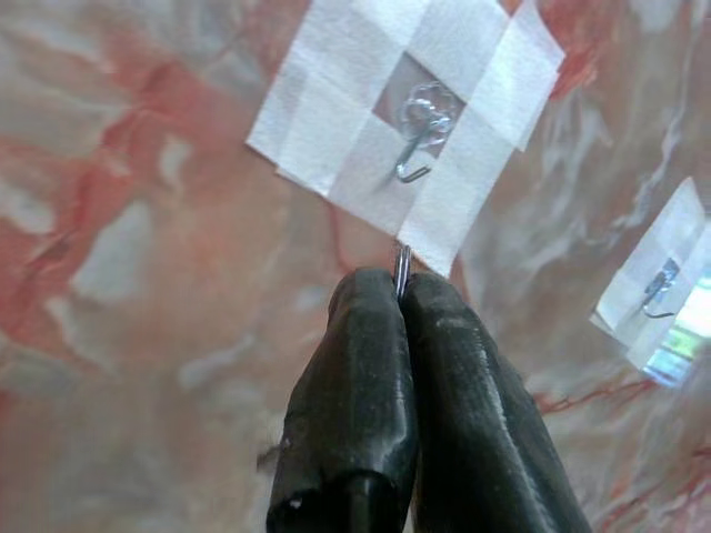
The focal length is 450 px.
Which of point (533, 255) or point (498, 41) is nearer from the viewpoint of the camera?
point (498, 41)

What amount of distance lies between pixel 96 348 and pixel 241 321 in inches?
1.97

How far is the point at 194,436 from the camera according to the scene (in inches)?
7.40

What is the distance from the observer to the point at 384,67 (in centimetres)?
15.7

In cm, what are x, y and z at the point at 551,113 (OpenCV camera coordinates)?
(8.8, -6.5, 20.1)

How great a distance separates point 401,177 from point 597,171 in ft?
0.393

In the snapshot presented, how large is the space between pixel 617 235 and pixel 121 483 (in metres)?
0.280

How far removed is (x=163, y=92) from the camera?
0.133 meters

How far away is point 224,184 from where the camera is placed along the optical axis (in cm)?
15.0

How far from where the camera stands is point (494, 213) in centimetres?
20.8

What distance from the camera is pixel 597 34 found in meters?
0.196

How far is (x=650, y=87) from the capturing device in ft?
0.739

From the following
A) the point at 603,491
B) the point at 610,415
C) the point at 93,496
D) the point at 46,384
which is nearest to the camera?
the point at 46,384

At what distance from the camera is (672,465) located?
0.432 meters

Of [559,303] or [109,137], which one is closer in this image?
[109,137]

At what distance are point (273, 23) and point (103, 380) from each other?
136 mm

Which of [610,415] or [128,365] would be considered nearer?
[128,365]

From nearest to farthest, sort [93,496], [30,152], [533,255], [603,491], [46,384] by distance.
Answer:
[30,152]
[46,384]
[93,496]
[533,255]
[603,491]

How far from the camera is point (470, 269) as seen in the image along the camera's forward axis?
0.705 feet

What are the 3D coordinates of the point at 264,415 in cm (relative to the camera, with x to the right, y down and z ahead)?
(-4.0, 7.0, 19.9)

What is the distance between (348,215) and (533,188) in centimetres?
9.7

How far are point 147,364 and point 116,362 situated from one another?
0.010 metres

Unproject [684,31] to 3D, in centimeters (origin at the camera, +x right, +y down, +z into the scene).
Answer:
(16.2, -11.1, 22.1)
